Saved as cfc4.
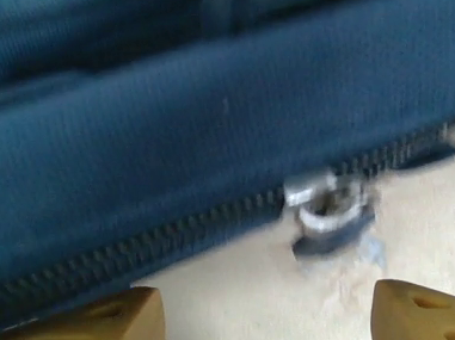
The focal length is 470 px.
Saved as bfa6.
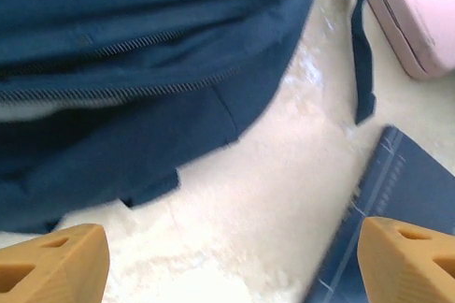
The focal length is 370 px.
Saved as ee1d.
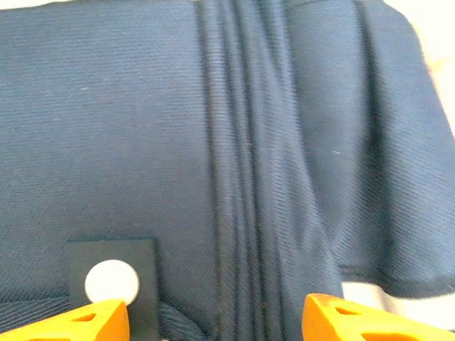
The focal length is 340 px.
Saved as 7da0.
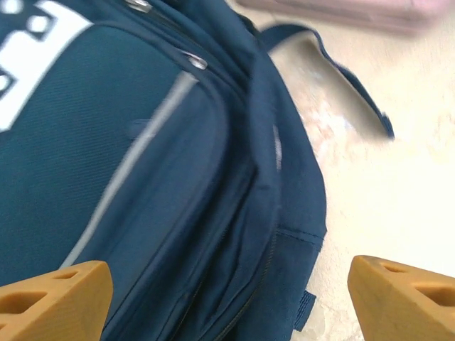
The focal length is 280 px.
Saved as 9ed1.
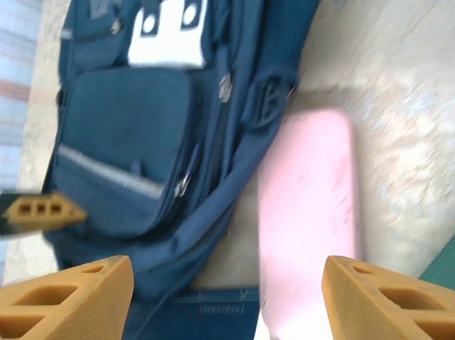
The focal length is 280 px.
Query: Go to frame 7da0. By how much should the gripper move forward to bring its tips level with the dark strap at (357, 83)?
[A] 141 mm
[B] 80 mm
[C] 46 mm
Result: A
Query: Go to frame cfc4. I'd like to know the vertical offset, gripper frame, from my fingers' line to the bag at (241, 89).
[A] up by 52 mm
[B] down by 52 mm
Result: A
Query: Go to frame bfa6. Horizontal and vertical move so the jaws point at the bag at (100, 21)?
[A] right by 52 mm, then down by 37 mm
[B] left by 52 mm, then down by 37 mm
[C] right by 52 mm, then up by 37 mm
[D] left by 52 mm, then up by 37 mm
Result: D
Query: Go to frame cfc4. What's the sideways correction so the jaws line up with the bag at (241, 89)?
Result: left by 3 mm
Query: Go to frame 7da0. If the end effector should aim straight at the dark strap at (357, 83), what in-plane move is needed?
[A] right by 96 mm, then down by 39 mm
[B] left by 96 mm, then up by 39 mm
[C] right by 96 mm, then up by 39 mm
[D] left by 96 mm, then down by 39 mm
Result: C
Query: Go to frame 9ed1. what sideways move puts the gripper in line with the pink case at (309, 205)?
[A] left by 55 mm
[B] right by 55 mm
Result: B
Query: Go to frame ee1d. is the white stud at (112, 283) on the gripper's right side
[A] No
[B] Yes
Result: A
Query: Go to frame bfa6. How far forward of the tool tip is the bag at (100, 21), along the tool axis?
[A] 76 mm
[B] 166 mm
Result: A
